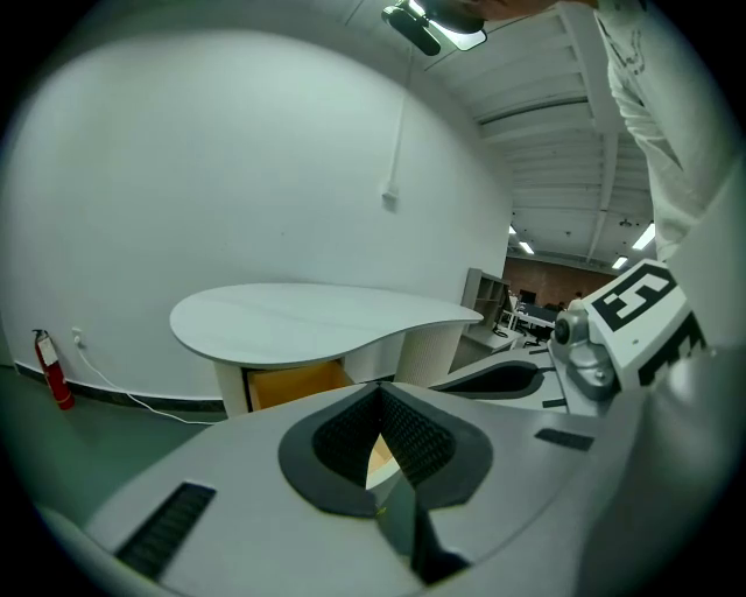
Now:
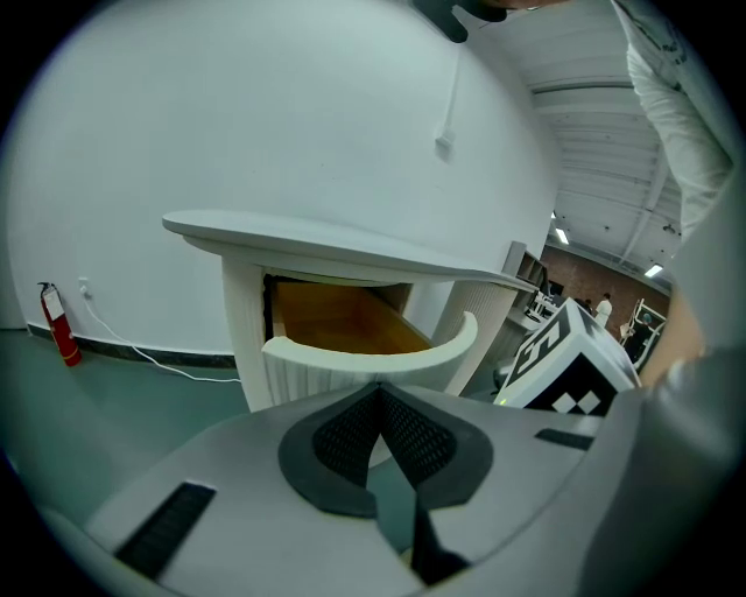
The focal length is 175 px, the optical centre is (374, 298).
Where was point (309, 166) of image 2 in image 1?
[272, 235]
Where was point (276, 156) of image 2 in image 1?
[243, 229]
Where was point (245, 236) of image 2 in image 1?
[227, 360]
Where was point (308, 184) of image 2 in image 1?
[272, 251]
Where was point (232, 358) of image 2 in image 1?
[220, 403]
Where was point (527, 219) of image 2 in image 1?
[482, 245]
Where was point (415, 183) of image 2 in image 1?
[366, 237]
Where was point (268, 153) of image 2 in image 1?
[236, 226]
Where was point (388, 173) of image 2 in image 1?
[341, 232]
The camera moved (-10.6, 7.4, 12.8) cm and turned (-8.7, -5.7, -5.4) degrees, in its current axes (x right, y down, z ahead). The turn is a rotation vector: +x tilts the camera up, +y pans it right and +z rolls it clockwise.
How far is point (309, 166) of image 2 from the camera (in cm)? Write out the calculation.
In image 1: (272, 235)
Lens distortion: too large to triangulate
Estimated depth ≈ 54.2 cm
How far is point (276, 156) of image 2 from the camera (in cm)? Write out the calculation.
In image 1: (243, 229)
Lens distortion: too large to triangulate
Estimated depth ≈ 48.1 cm
